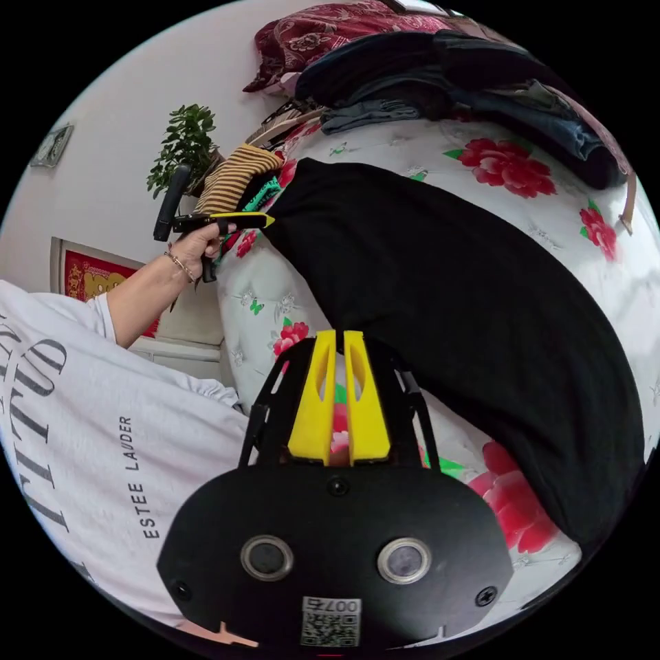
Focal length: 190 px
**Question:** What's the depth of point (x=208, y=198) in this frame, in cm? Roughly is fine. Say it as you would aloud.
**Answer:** thirty-eight centimetres

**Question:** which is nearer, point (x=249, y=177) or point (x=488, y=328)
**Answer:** point (x=488, y=328)

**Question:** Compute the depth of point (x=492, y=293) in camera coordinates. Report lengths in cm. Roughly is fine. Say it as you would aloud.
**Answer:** fifteen centimetres

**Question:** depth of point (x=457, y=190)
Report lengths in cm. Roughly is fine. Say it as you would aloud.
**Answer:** eighteen centimetres

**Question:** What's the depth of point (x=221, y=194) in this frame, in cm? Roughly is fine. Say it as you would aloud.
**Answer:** thirty-eight centimetres

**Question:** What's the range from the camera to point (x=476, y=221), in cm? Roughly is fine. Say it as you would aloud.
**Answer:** sixteen centimetres

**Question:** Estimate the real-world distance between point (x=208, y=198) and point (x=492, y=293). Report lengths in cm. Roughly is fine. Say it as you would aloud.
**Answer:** sixty-five centimetres

